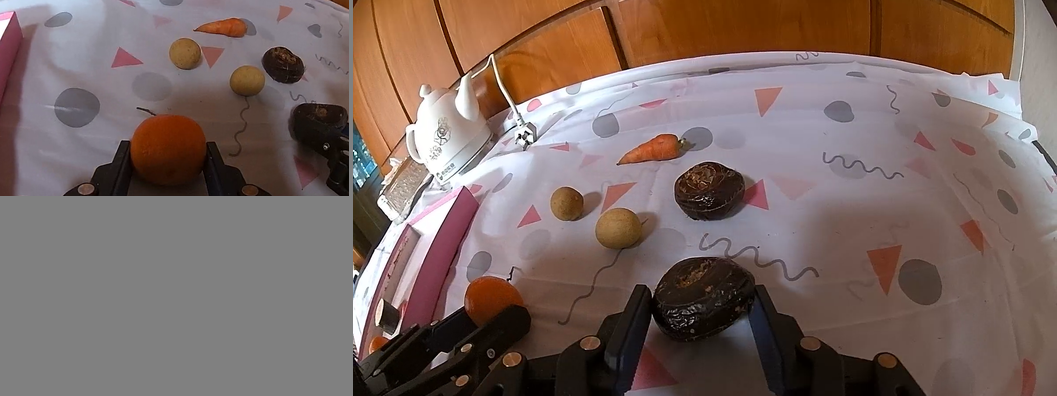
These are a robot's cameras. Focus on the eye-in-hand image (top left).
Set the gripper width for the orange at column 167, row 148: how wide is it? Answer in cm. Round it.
4 centimetres
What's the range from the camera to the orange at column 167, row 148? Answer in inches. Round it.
4 inches
